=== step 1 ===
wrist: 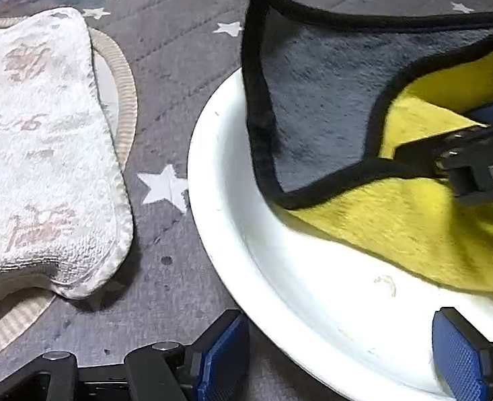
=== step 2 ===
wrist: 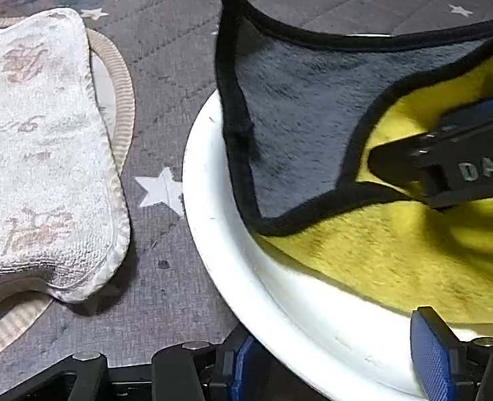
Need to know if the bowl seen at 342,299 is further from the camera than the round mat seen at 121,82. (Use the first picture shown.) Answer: no
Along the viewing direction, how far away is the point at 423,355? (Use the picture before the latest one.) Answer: 16.3 cm
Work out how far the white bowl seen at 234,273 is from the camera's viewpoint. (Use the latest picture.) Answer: 14.4 cm
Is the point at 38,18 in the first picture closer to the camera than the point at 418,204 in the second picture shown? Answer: no
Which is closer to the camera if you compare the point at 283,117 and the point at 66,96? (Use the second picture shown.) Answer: the point at 283,117
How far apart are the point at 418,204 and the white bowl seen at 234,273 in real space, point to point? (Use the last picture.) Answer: 7.8 cm
